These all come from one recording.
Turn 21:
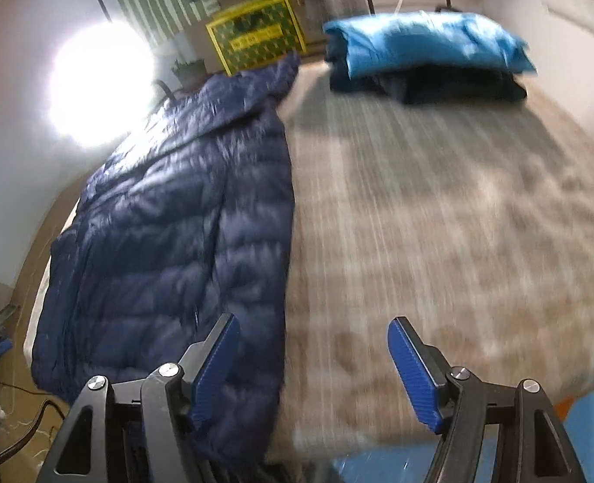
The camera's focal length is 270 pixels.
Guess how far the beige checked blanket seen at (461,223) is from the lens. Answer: 19.4 cm
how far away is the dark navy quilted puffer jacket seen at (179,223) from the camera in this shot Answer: 28.0 cm
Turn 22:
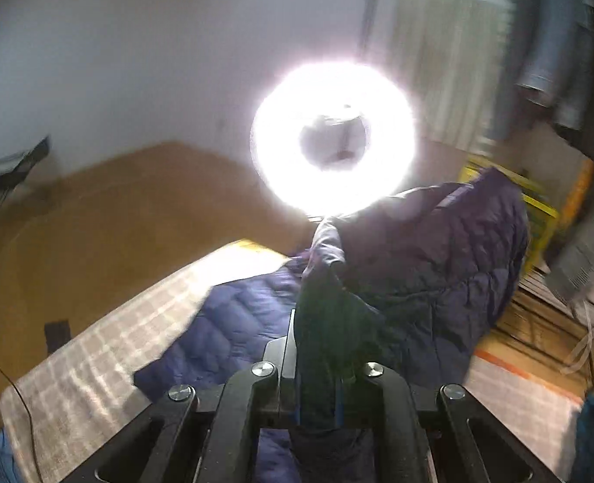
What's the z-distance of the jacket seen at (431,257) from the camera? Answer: 14.7 cm
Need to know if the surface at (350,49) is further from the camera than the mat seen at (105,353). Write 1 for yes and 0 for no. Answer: 1
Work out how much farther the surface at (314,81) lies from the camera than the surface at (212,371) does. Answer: 15.6 cm
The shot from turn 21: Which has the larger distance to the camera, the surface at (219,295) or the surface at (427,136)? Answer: the surface at (427,136)
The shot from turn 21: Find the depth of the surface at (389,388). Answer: 14.8 cm
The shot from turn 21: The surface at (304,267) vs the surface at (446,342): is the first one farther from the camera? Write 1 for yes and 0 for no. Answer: 1
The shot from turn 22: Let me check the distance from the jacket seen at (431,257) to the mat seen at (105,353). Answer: 42.2 cm
